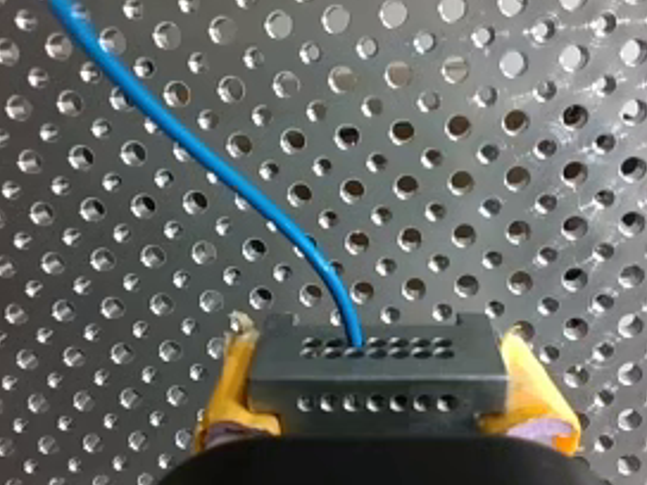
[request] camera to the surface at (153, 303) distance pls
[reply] 29.0 centimetres
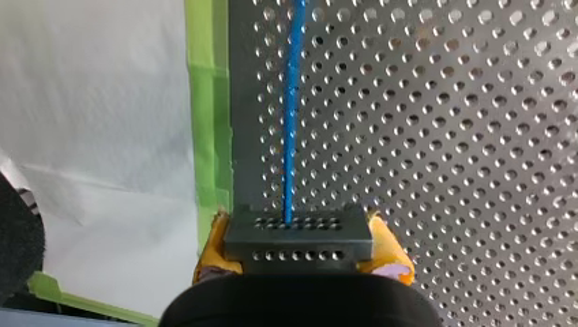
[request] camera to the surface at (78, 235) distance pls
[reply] 54.3 centimetres
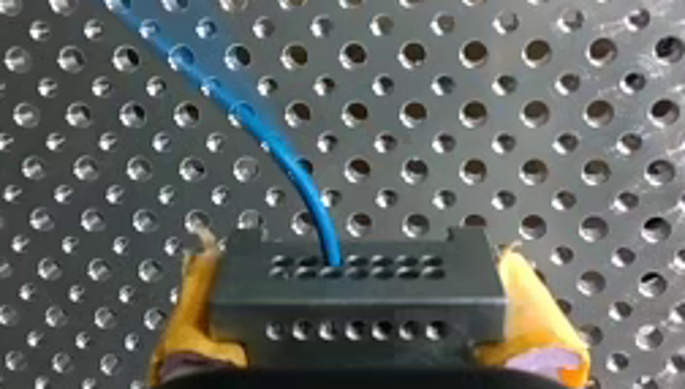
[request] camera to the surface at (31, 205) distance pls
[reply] 30.9 centimetres
